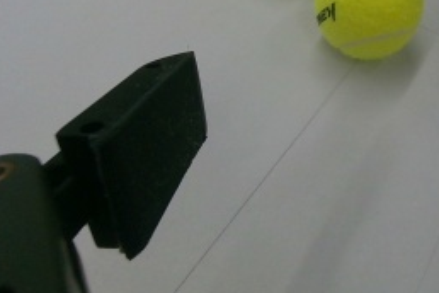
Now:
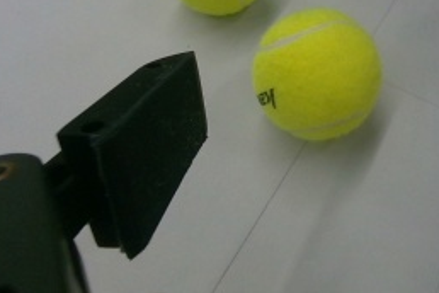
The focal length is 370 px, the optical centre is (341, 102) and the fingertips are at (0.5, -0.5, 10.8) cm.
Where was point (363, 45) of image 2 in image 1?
out of view
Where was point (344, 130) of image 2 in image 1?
[389, 49]
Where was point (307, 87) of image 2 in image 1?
[364, 0]
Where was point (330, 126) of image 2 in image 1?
[380, 39]
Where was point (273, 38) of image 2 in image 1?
out of view
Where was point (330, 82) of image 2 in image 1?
out of view
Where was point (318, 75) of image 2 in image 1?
out of view
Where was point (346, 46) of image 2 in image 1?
out of view
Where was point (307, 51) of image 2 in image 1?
out of view
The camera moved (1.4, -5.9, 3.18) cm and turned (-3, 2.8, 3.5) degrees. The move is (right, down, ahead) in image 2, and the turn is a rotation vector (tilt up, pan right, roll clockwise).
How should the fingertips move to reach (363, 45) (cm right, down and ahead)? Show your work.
Same point in image 1: out of view, so can't triangulate
Depth ≈ 17.5 cm
Right of the camera = (x − centre x) × depth / focal length = (363 − 341) × 17.5 / 370 = 1.0 cm
Down from the camera = (y − centre y) × depth / focal length = (45 − 102) × 17.5 / 370 = -2.7 cm
From the fingertips = (right, down, depth) − fingertips = (1.0, -2.7, 17.5) − (0.5, -0.5, 10.8) = (0.5, -2.2, 6.7) cm
Between the fingers? no
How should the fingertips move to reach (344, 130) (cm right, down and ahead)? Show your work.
Same point in image 1: (389, 49)
Lens distortion: small
Without the rotation = (389, 49) rotated by (3, -2.8, -3.5) degrees = (367, 27)
Shift in y = 27 − 130 = -103 px
Pixels from centre = 27 − 102 = -75 px
Depth = (focal length × move down − pixels from centre × move ahead) / shift = (370 × (-5.9) − (-75) × 3.18) / (-103) = (-2183 − (-238.5)) / (-103) = -1944.5 / (-103) = 18.9 cm
Right of the camera = (x − centre x) × depth / focal length = (344 − 341) × 18.9 / 370 = 0.2 cm
Down from the camera = (y − centre y) × depth / focal length = (130 − 102) × 18.9 / 370 = 1.4 cm
From the fingertips = (right, down, depth) − fingertips = (0.2, 1.4, 18.9) − (0.5, -0.5, 10.8) = (-0.3, 1.9, 8.1) cm
Between the fingers? no
